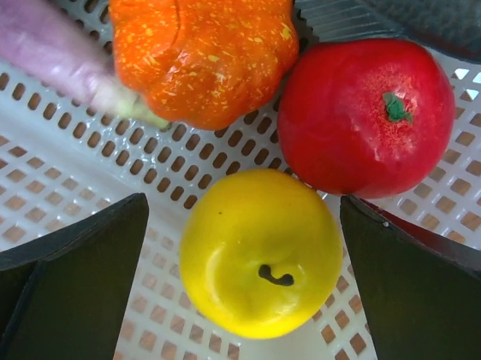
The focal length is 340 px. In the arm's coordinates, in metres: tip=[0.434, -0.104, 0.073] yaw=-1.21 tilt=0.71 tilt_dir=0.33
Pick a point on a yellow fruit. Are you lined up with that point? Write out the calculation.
Yellow fruit: at (259, 253)
Spot straight below the gripper: (241, 200)
Gap right in the picture ≈ 0.006 m
Gap up in the picture ≈ -0.015 m
Picture right, in the arm's axes = (cos(yaw), sin(yaw)) = (cos(-1.21), sin(-1.21)) = (0.353, -0.936)
Picture up, in the arm's axes = (-sin(yaw), cos(yaw)) = (0.936, 0.353)
Move = gap right × picture right + gap up × picture up = 0.006 × (0.353, -0.936) + (-0.015) × (0.936, 0.353) = (-0.012, -0.011) m
Target = tip + move = (0.434, -0.104) + (-0.012, -0.011) = (0.422, -0.115) m
Length of the move = √((-0.012)² + (-0.011)²) = 0.016 m
Lined up (within 0.02 m)? 0.016 < 0.02, so yes
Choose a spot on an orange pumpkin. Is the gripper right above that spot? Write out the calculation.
Orange pumpkin: at (202, 31)
Spot straight below the gripper: (241, 200)
Gap right in the picture ≈ -0.014 m
Gap up in the picture ≈ 0.067 m
Picture right, in the arm's axes = (cos(yaw), sin(yaw)) = (cos(-1.21), sin(-1.21)) = (0.353, -0.936)
Picture up, in the arm's axes = (-sin(yaw), cos(yaw)) = (0.936, 0.353)
Move = gap right × picture right + gap up × picture up = -0.014 × (0.353, -0.936) + 0.067 × (0.936, 0.353) = (0.058, 0.037) m
Target = tip + move = (0.434, -0.104) + (0.058, 0.037) = (0.492, -0.067) m
Length of the move = √(0.058² + 0.037²) = 0.069 m
Lined up (within 0.02 m)? 0.069 ≥ 0.02, so no
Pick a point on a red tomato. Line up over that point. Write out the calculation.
Red tomato: at (365, 116)
Spot straight below the gripper: (241, 200)
Gap right in the picture ≈ 0.047 m
Gap up in the picture ≈ 0.037 m
Picture right, in the arm's axes = (cos(yaw), sin(yaw)) = (cos(-1.21), sin(-1.21)) = (0.353, -0.936)
Picture up, in the arm's axes = (-sin(yaw), cos(yaw)) = (0.936, 0.353)
Move = gap right × picture right + gap up × picture up = 0.047 × (0.353, -0.936) + 0.037 × (0.936, 0.353) = (0.051, -0.031) m
Target = tip + move = (0.434, -0.104) + (0.051, -0.031) = (0.485, -0.135) m
Length of the move = √(0.051² + (-0.031)²) = 0.060 m
Already lined up (within 0.02 m)? 0.060 ≥ 0.02, so no
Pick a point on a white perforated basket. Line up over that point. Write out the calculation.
White perforated basket: at (41, 172)
Spot straight below the gripper: (241, 200)
Gap right in the picture ≈ -0.103 m
Gap up in the picture ≈ 0.008 m
Picture right, in the arm's axes = (cos(yaw), sin(yaw)) = (cos(-1.21), sin(-1.21)) = (0.353, -0.936)
Picture up, in the arm's axes = (-sin(yaw), cos(yaw)) = (0.936, 0.353)
Move = gap right × picture right + gap up × picture up = -0.103 × (0.353, -0.936) + 0.008 × (0.936, 0.353) = (-0.029, 0.099) m
Target = tip + move = (0.434, -0.104) + (-0.029, 0.099) = (0.405, -0.005) m
Length of the move = √((-0.029)² + 0.099²) = 0.103 m
Already lined up (within 0.02 m)? 0.103 ≥ 0.02, so no
